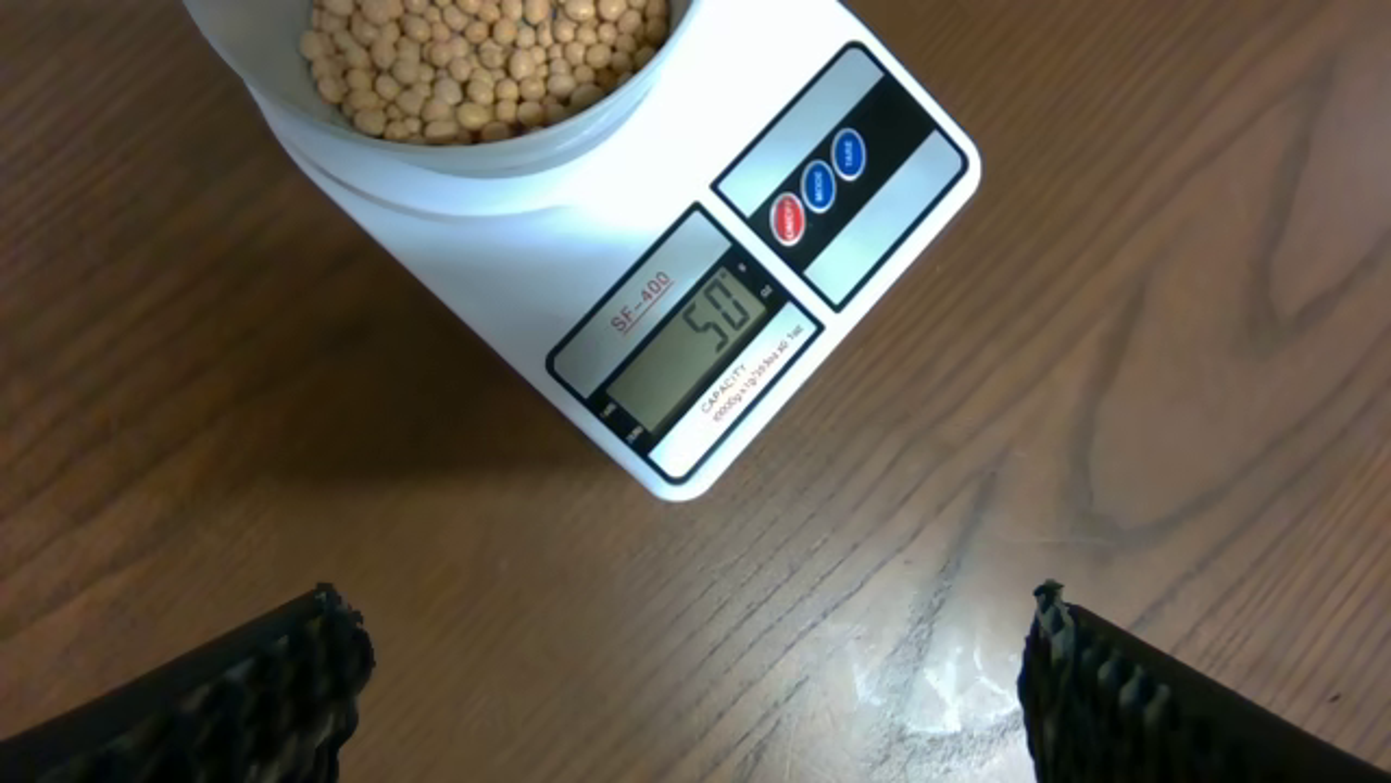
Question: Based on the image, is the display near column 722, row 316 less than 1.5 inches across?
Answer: Yes.

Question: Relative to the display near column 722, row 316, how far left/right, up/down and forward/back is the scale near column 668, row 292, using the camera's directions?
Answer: Left by 0.6 inches / up by 0.3 inches / back by 0.1 inches.

